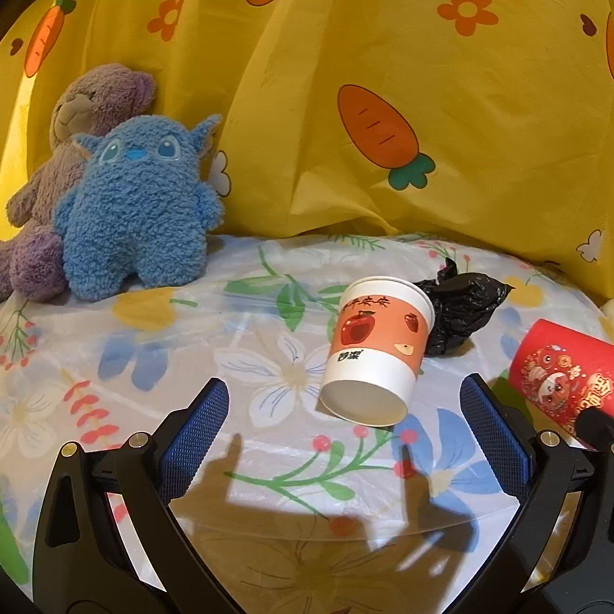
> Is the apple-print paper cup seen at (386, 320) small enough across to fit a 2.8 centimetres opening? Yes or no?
no
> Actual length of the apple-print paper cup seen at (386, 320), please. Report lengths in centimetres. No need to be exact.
10
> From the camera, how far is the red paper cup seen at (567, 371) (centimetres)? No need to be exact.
12
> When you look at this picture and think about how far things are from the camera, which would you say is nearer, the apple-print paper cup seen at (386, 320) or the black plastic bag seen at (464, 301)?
apple-print paper cup
